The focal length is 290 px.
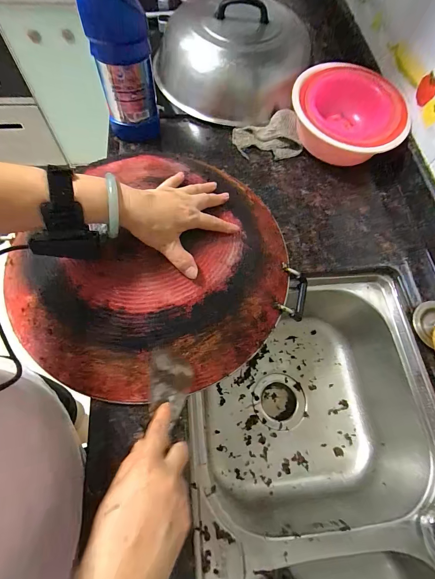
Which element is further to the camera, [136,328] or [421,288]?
[421,288]

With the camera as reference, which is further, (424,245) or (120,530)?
(424,245)

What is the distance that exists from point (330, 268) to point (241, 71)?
1.494 feet

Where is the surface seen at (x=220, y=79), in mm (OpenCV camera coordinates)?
(7, -453, 630)

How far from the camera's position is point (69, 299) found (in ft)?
1.227

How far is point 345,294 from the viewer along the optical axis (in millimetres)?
545

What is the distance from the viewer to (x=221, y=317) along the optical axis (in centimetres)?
39.2

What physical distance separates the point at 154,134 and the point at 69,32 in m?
0.724

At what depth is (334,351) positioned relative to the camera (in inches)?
26.35

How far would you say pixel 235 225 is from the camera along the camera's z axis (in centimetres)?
40.9

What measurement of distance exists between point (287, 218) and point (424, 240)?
0.255 meters

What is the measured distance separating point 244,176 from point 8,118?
1258mm

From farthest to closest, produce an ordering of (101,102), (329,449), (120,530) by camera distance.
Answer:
(101,102) > (329,449) > (120,530)

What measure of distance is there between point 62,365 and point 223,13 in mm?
775

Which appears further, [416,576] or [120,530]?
[416,576]

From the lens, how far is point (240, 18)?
2.105 feet

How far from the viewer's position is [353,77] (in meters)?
0.611

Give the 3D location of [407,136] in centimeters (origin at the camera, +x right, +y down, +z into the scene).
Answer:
(36.9, -29.7, 56.5)

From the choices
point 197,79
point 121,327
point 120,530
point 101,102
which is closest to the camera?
point 120,530

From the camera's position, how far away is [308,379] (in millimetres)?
646

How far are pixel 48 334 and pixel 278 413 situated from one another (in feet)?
1.584

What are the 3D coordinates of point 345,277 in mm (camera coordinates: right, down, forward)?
(236, -22, 537)

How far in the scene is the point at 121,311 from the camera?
36.1cm
